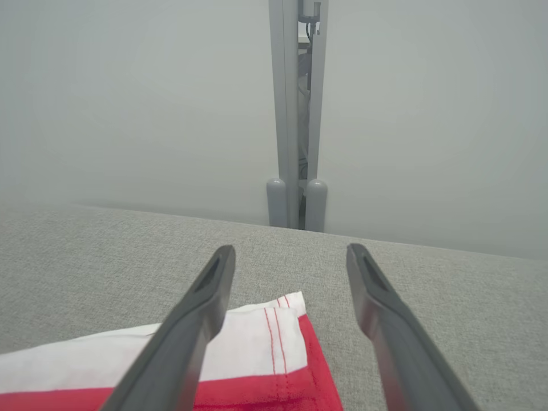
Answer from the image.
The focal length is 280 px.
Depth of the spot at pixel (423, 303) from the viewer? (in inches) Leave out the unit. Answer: 7.1
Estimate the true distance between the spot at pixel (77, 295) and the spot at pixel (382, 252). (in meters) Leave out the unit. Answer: 0.232
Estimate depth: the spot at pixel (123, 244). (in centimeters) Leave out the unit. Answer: 24.2
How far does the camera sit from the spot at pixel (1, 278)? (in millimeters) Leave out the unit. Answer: 215
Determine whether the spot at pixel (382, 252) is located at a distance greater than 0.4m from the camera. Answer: Nope.
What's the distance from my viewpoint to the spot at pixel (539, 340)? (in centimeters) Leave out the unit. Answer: 15.2
